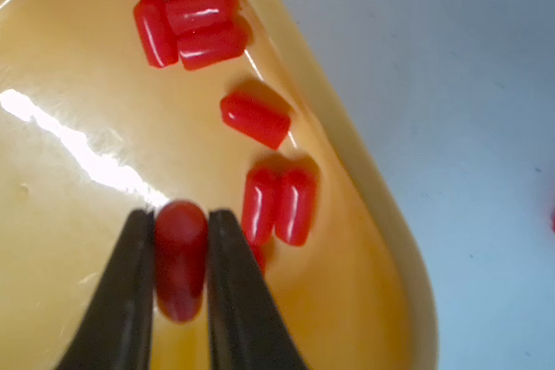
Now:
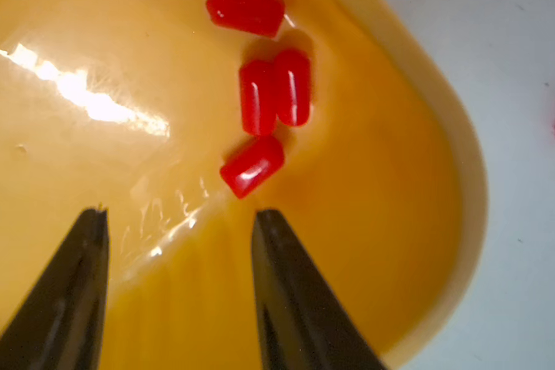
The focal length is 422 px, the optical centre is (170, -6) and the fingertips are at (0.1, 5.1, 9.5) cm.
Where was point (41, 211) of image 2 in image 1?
[25, 257]
